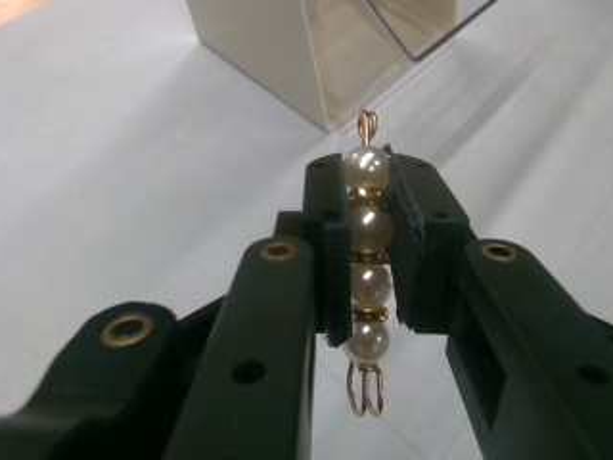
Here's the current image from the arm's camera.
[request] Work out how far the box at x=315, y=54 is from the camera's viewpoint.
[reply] 20.9 centimeters
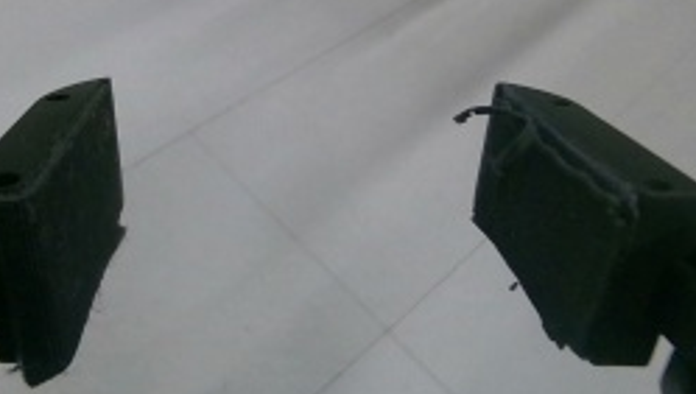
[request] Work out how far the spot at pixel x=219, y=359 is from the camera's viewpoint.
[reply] 15.4 centimeters
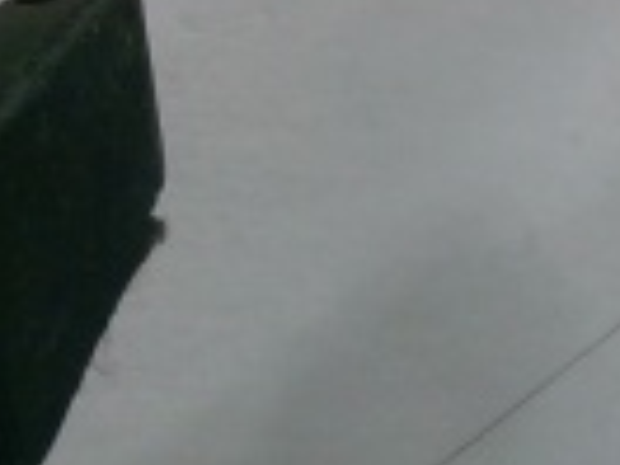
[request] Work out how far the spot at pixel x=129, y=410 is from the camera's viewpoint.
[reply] 14.1 centimeters
